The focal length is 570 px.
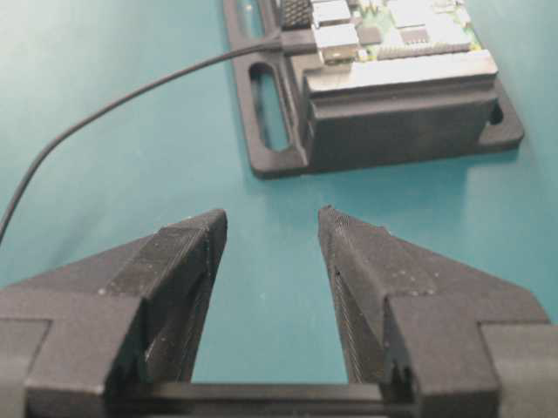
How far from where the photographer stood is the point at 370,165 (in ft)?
1.00

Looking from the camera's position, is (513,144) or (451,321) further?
(513,144)

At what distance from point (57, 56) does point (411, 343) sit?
1.176 ft

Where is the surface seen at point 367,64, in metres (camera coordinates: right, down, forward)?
(0.046, -0.076, 0.281)

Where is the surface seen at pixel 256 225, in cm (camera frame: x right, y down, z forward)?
(-1.0, 0.5, 29.0)

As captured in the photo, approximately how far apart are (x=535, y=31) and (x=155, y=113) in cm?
24.6

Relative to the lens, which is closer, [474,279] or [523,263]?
[474,279]

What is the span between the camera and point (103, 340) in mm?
72

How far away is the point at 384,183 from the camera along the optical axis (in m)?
0.30

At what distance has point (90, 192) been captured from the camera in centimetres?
30.8

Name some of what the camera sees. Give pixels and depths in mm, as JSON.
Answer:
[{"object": "USB plug", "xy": [296, 40], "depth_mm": 280}]

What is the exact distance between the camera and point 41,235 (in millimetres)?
292

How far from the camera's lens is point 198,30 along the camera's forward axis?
14.89 inches

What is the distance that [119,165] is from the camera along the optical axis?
0.32m

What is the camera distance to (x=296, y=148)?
0.31 metres

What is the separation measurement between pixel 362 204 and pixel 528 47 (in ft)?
0.54

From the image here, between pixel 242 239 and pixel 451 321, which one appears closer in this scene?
pixel 451 321

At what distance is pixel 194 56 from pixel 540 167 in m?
0.22
